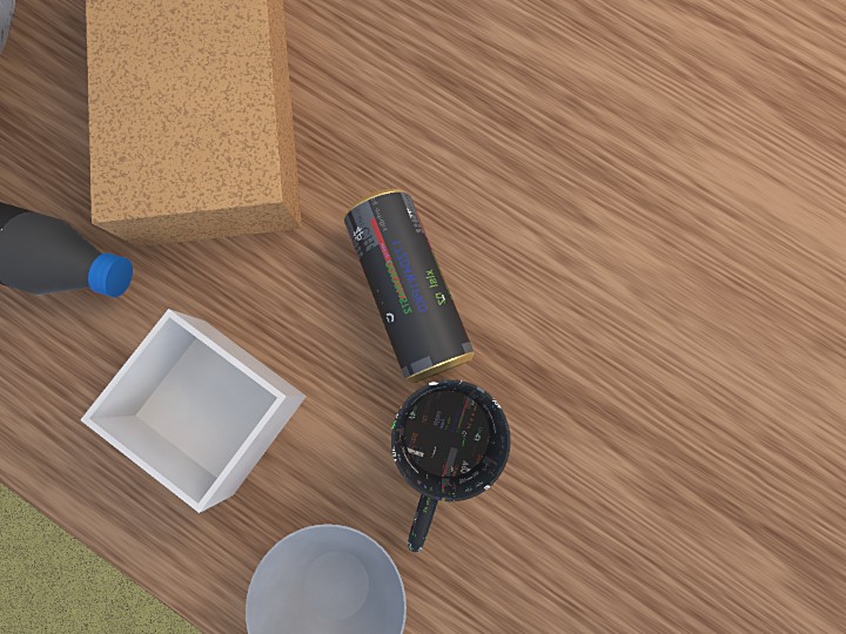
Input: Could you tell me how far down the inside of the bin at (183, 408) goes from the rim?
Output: 0.057 m
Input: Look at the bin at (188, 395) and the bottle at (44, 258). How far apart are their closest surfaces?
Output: 0.054 m
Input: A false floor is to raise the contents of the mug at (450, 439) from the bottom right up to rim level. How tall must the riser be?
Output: 0.058 m
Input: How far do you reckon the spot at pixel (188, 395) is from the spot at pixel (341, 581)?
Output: 0.177 m
